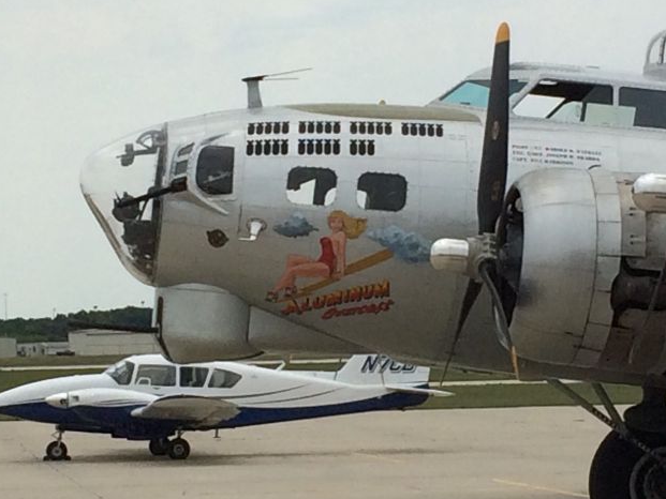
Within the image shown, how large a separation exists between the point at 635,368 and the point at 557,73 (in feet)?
9.51

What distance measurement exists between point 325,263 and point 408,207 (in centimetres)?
81

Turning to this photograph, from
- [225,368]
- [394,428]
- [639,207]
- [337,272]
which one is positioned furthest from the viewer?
[394,428]

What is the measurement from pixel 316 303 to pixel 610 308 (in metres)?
2.55

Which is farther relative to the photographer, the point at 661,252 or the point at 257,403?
the point at 257,403

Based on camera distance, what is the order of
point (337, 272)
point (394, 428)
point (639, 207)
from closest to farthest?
point (639, 207), point (337, 272), point (394, 428)

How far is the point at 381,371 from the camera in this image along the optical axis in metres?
27.2

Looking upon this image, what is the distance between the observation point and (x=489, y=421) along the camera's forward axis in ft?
112

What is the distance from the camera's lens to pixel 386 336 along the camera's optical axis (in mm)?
11429

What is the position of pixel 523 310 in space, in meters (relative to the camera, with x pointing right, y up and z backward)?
(1.38, -0.44, -9.97)

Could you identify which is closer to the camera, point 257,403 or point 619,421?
point 619,421

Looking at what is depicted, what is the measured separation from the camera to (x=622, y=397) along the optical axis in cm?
4521

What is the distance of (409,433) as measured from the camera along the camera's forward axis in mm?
30744

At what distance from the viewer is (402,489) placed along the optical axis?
60.4 feet

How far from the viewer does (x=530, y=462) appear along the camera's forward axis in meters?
23.3

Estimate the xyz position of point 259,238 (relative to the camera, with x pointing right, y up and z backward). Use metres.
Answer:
(-0.59, 0.09, -11.05)

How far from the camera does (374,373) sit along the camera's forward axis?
2737cm

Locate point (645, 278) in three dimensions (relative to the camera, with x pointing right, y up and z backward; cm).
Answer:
(221, -21, -977)

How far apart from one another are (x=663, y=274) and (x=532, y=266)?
2.99 ft

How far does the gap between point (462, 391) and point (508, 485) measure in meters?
32.2

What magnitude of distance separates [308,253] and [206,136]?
127 centimetres

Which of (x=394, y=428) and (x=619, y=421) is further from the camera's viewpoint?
(x=394, y=428)

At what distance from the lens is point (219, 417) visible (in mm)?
25604
